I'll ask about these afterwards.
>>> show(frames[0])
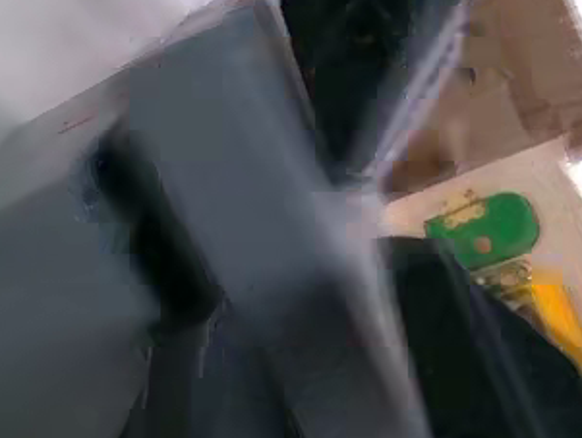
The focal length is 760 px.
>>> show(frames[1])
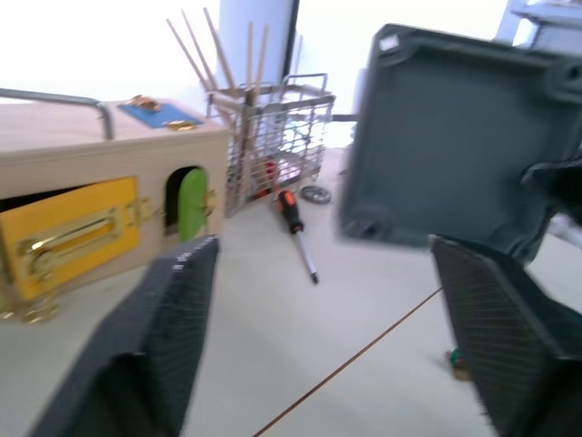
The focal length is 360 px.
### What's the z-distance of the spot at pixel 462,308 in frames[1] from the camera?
8.5 centimeters.

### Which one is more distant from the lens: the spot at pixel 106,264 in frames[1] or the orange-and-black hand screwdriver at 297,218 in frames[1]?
The orange-and-black hand screwdriver at 297,218 in frames[1].

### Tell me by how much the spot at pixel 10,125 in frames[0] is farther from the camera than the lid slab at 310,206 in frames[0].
4.2 centimeters.

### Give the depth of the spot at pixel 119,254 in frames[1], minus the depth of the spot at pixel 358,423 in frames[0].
21.7 centimeters.

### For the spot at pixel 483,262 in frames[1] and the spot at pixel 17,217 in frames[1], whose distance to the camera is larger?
The spot at pixel 17,217 in frames[1].

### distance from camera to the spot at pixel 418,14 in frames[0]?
11.0 centimeters.

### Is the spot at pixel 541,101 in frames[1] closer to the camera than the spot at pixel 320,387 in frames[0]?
No.

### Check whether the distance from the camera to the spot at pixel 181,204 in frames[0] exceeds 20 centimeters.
No.

